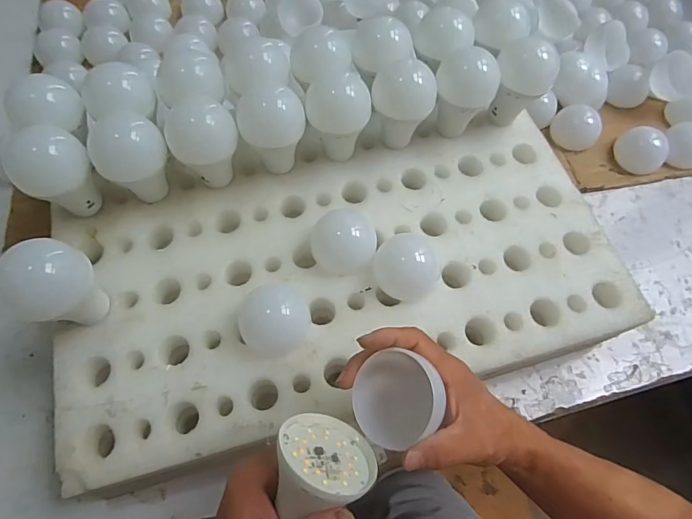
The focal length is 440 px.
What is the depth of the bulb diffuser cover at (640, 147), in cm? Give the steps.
Edges: (612, 150), (669, 150)
True size ~ 7.6 cm
Apparent size = 669 - 612 = 57 px
Distance from the camera = focal length * true size / apparent size = 440 * 7.6 / 57 = 58.7 cm
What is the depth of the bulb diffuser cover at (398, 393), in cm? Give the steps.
Edges: (398, 347), (398, 452)
True size ~ 7.4 cm
Apparent size = 452 - 347 = 105 px
Distance from the camera = focal length * true size / apparent size = 440 * 7.4 / 105 = 31.0 cm
